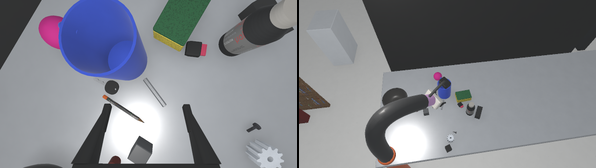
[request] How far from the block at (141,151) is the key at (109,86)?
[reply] 13.3 cm.
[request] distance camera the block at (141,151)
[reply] 18.6 cm.
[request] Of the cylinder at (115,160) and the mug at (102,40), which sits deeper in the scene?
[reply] The cylinder.
